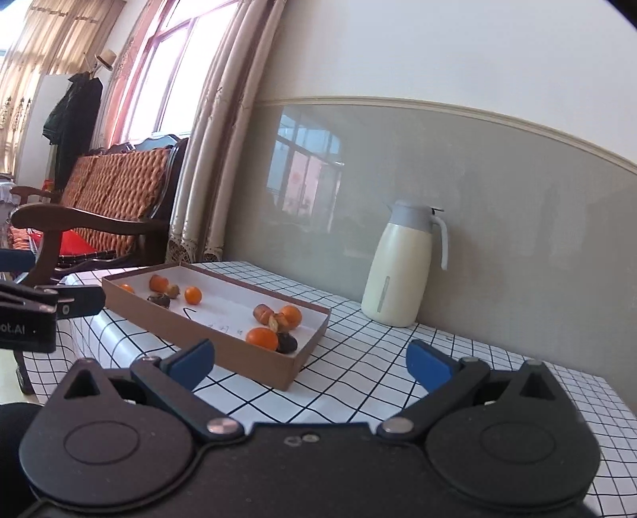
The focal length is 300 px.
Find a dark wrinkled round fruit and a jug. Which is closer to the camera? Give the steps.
Dark wrinkled round fruit: at (288, 344), depth ≈ 40.9 cm
Jug: at (397, 281), depth ≈ 61.5 cm
Compare the depths: 40.9 < 61.5
Answer: dark wrinkled round fruit
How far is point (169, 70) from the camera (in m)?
1.424
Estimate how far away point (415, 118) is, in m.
0.689
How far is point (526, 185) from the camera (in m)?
0.562
